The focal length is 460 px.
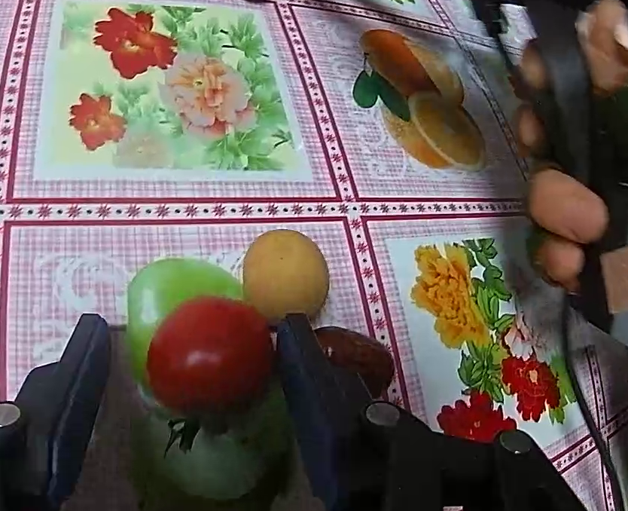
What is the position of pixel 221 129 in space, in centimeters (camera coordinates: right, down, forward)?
(-3.3, -4.6, 16.3)

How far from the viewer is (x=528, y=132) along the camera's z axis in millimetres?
152

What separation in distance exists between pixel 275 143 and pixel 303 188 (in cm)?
2.1

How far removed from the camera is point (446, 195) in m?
0.198

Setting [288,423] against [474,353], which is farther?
[474,353]

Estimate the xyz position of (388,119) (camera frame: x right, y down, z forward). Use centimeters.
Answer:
(3.6, -6.0, 20.3)

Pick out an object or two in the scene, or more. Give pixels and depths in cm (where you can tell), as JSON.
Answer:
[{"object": "yellow fruit", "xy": [286, 273], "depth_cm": 12.9}, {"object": "dark red date", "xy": [355, 356], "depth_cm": 13.2}, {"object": "small red tomato", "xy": [209, 352], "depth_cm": 10.4}, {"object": "green apple", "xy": [174, 295]}, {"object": "fruit-print tablecloth", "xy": [35, 194], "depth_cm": 12.4}]

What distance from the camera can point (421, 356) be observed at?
0.160 metres

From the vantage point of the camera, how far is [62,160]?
0.433 feet

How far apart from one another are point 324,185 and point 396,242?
0.035 meters

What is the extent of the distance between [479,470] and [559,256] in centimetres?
9.6

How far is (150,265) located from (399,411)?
0.281ft

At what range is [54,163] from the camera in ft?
0.429

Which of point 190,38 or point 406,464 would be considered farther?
point 190,38

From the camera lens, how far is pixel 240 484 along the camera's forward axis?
0.392ft

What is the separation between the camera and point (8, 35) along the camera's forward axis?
0.456 ft

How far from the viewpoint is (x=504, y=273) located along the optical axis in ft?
0.638
